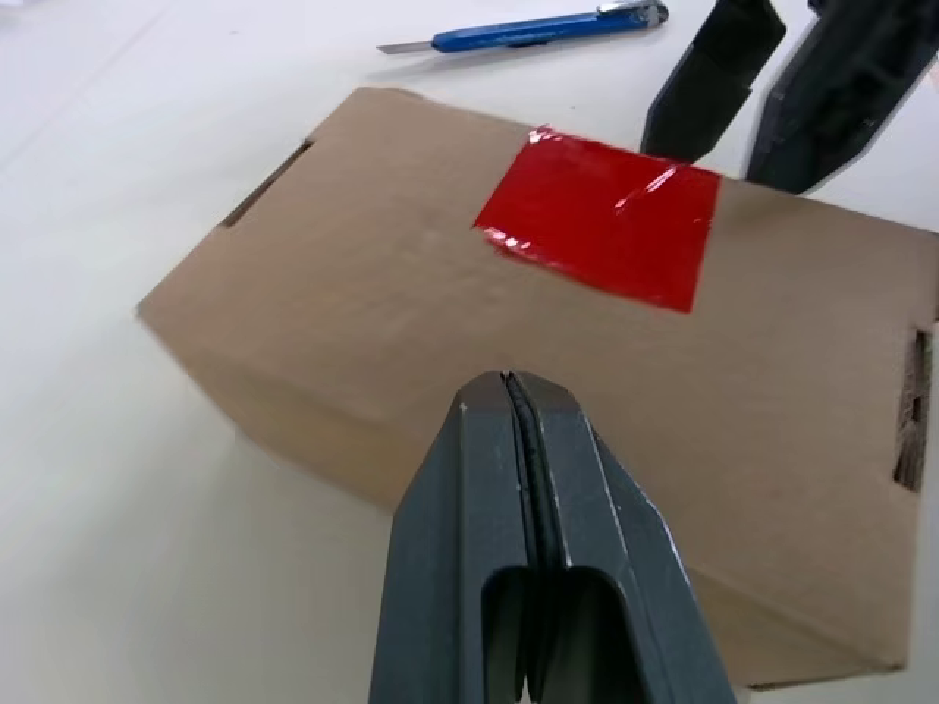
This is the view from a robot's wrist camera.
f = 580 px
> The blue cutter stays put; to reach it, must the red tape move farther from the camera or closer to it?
Farther.
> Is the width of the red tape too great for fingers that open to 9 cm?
No.
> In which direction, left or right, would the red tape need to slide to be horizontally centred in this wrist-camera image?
Left.
